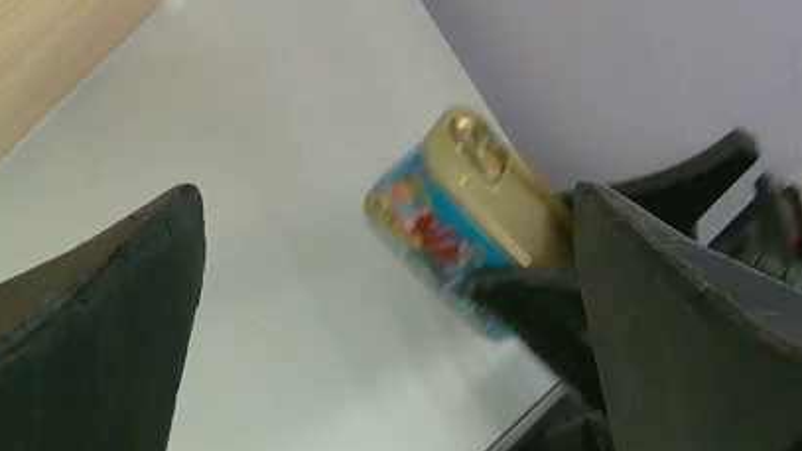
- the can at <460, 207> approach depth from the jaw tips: 4 in
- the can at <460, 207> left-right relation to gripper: right
